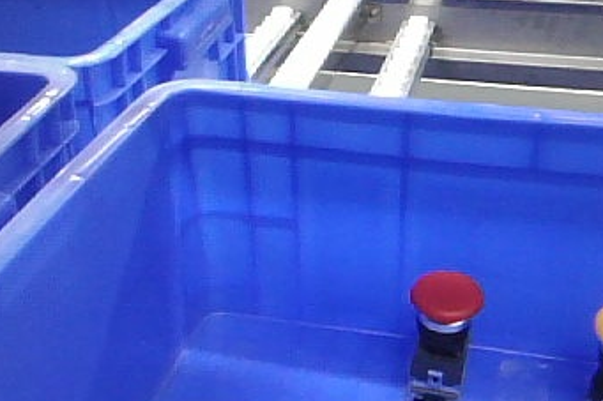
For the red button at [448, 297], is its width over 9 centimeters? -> No
